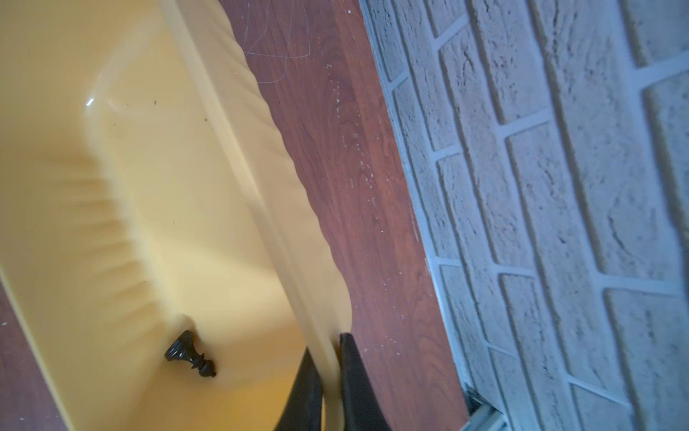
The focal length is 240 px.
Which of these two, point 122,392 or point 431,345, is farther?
point 431,345

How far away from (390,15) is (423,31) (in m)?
0.070

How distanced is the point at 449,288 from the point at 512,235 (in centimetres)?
14.1

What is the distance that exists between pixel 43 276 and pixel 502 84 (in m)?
0.385

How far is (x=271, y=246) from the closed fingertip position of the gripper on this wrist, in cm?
4.7

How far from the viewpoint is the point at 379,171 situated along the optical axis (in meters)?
0.315

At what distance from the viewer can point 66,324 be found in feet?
0.448

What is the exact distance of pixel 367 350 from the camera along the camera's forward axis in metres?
0.284

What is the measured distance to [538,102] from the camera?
22.3 cm

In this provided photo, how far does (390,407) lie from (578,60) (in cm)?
37.0

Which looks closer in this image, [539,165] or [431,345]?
[539,165]

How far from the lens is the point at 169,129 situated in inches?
6.17

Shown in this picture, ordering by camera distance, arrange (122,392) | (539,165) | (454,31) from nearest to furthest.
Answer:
1. (122,392)
2. (539,165)
3. (454,31)

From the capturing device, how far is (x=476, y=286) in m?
0.337

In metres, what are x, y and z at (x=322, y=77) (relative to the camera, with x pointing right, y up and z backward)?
(-0.010, 0.151, -0.293)

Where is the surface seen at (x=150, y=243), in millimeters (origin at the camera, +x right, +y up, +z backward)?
(-129, -23, -175)

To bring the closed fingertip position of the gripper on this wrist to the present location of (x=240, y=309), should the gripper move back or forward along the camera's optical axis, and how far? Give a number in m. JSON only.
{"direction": "forward", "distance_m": 0.068}

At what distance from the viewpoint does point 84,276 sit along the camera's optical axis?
5.85 inches

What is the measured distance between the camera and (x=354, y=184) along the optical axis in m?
0.298

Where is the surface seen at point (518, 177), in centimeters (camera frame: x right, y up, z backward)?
(19.9, 3.2, -25.4)

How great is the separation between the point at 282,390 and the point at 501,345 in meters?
0.324

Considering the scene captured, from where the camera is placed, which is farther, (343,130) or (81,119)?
(343,130)

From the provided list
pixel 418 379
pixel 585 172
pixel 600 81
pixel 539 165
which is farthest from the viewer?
pixel 418 379

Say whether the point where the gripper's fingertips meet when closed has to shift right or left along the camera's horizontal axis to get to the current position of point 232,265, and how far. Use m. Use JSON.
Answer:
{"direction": "left", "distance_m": 0.063}

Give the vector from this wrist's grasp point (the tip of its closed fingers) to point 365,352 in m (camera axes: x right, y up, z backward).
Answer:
(0.043, -0.106, -0.189)

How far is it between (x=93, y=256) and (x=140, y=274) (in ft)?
0.093

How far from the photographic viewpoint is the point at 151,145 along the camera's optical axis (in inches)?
6.44
